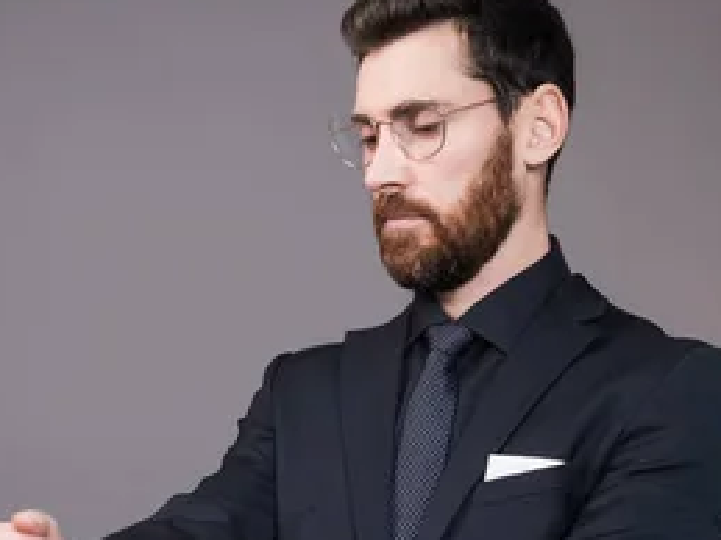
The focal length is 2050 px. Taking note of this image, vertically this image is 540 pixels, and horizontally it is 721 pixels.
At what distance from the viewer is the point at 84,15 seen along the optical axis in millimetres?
4145

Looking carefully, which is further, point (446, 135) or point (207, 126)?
point (207, 126)

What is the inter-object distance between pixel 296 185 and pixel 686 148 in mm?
783

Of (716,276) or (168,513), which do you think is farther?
(716,276)

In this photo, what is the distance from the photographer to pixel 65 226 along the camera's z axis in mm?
4088

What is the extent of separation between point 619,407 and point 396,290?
2.32m

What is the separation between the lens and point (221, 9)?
417cm

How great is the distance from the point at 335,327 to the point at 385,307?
0.35ft

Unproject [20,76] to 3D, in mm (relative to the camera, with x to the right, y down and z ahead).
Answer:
(-684, -390, 4121)

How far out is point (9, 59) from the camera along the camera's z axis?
4125 mm

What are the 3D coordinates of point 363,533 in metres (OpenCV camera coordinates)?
(0.00, 0.23, 1.76)

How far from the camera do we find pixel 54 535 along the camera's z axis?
5.07 feet

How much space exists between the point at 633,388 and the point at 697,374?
0.06 metres

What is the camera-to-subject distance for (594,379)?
5.84 ft

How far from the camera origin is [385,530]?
1764 mm

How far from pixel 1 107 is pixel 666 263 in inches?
53.9

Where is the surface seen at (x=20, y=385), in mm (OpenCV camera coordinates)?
(-675, 229, 4047)

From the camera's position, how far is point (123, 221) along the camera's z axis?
410 centimetres

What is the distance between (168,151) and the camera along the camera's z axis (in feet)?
13.5

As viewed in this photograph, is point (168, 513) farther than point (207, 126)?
No

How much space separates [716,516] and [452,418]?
24 cm
